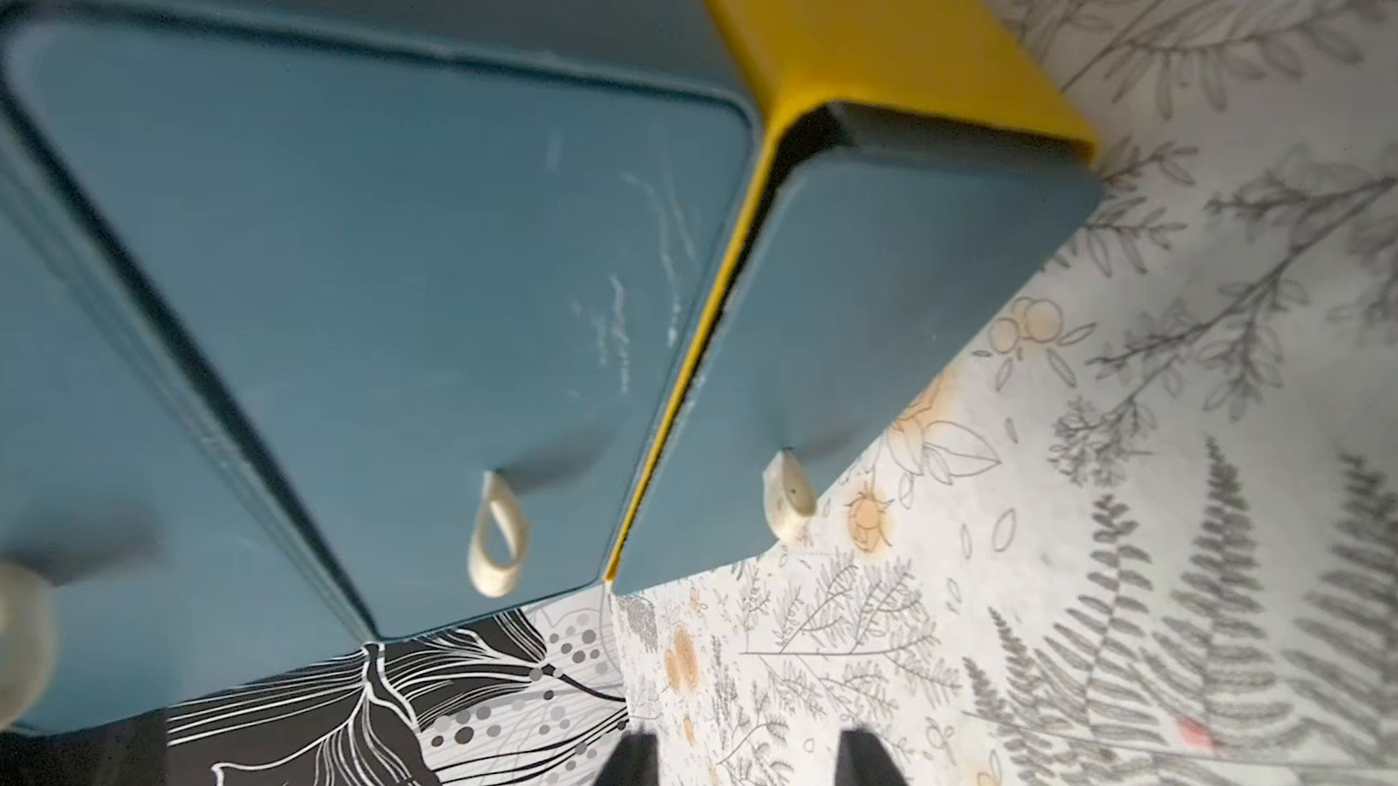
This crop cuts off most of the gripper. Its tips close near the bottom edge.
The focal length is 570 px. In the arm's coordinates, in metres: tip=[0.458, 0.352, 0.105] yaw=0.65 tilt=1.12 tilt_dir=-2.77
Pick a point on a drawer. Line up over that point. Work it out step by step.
Drawer: at (80, 484)
Where the gripper would land: (1078, 636)
Offset right in the image ≈ -0.043 m
Offset up in the image ≈ 0.044 m
Image right, in the arm's axes = (cos(yaw), sin(yaw)) = (cos(0.65), sin(0.65)) = (0.796, 0.605)
Image up, in the arm's axes = (-sin(yaw), cos(yaw)) = (-0.605, 0.796)
Move = offset right × image right + offset up × image up = -0.043 × (0.796, 0.605) + 0.044 × (-0.605, 0.796) = (-0.061, 0.009) m
New position = tip + move = (0.458, 0.352) + (-0.061, 0.009) = (0.397, 0.361) m
Length of the move = √((-0.061)² + 0.009²) = 0.062 m
Lined up before moving (within 0.02 m)? 0.062 ≥ 0.02, so no
